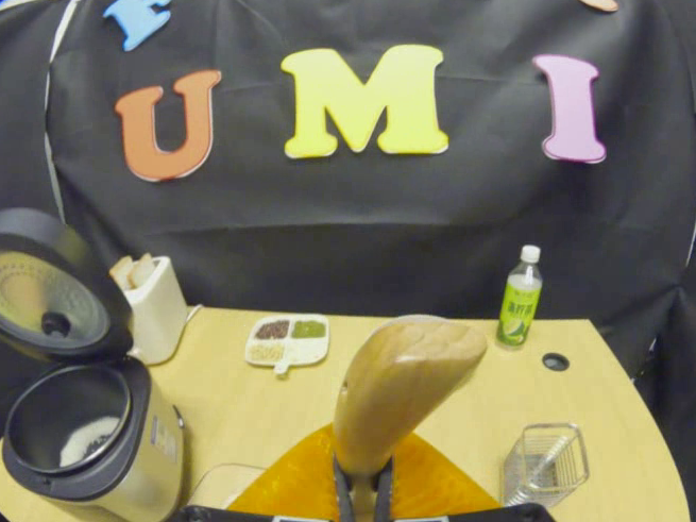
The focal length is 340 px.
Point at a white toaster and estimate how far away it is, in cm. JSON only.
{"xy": [156, 308], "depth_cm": 58.8}
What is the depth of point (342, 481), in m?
0.093
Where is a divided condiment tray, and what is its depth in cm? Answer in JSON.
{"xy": [288, 339], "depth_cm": 65.9}
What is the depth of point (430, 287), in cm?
82.1
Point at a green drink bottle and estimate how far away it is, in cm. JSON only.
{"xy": [518, 298], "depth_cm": 55.0}
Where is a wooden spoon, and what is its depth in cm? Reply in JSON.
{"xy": [406, 386], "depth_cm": 7.8}
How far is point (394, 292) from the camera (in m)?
0.838
